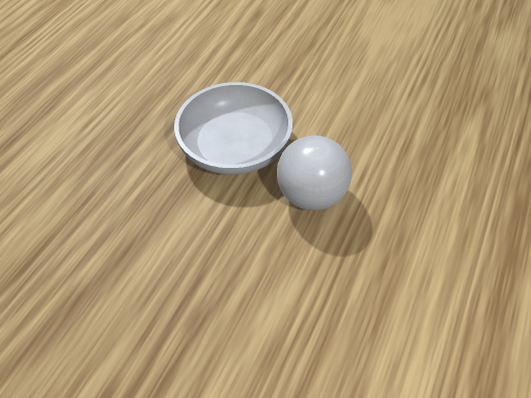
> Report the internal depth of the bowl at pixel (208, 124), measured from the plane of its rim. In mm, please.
21
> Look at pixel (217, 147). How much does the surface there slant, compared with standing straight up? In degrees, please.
90
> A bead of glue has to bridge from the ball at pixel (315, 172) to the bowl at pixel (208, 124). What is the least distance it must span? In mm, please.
7
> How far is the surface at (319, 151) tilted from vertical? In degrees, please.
83
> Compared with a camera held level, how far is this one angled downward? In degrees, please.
55
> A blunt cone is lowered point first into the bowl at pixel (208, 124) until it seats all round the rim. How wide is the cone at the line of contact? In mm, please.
91
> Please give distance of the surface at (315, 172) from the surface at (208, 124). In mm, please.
132
